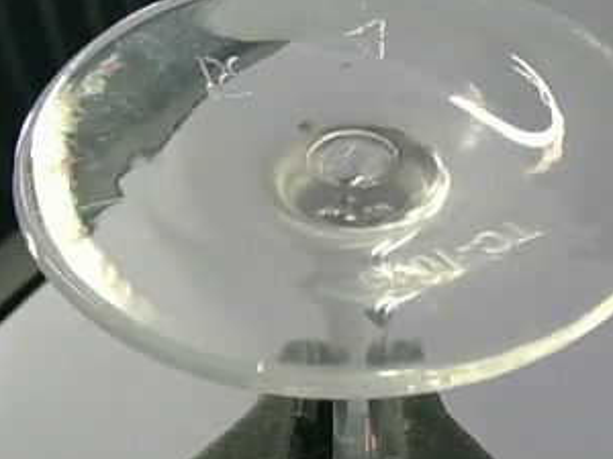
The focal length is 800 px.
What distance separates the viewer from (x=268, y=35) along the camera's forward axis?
10.1 cm

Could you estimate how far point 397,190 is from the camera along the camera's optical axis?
0.283ft

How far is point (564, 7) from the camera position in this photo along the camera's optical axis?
70.0 cm

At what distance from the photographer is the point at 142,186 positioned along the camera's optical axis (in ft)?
0.280

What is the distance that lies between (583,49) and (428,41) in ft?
0.062

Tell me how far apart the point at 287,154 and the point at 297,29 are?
0.066 feet

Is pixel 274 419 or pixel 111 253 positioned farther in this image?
pixel 274 419

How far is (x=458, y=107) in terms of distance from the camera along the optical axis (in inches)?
3.68

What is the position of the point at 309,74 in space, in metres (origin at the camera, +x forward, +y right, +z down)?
(0.098, 0.001, -0.019)

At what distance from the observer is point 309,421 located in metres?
0.104

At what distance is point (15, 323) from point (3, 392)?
0.246ft

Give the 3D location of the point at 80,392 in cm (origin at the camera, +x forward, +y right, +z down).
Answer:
(82.8, -22.5, 16.5)

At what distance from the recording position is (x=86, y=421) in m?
0.814

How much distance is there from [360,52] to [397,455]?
49 millimetres

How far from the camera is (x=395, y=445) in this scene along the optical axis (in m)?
0.093

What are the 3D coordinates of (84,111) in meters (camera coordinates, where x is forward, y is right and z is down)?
(0.091, -0.024, -0.013)

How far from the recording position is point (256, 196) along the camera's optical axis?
86mm

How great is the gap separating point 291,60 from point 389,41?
0.012 metres
